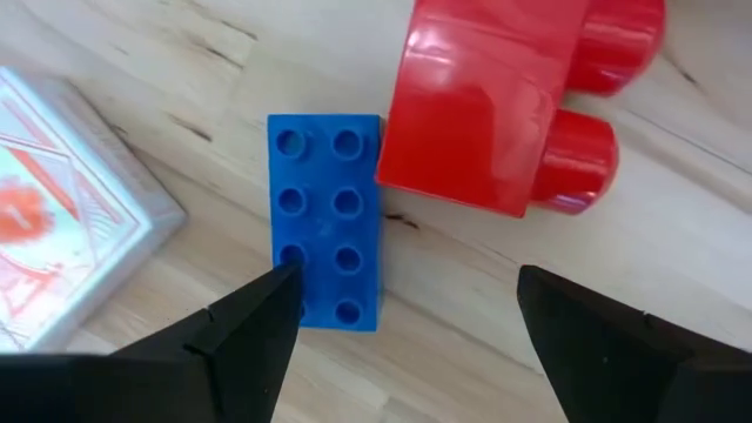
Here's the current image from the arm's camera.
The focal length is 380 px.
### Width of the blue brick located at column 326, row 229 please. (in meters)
0.031 meters.

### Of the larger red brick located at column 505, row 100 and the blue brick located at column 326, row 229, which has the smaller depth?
The larger red brick.

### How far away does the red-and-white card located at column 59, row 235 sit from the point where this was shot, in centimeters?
11.8 centimeters.

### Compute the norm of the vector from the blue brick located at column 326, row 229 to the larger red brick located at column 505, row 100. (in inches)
2.2 inches.

